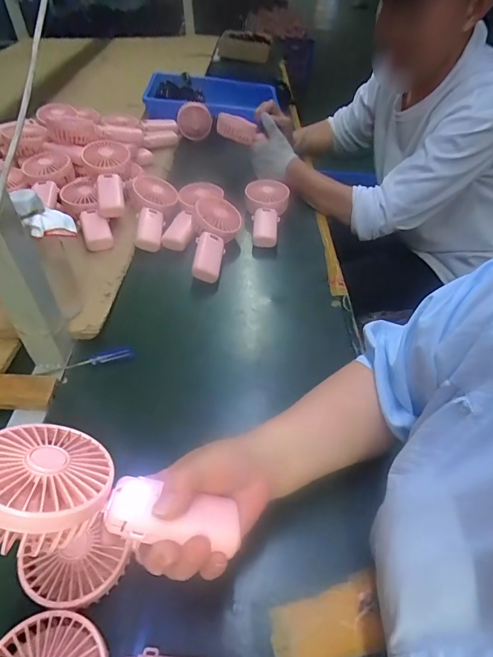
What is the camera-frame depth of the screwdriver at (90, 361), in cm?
51.9
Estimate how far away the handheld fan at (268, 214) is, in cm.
77.4
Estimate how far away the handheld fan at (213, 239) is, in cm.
68.7
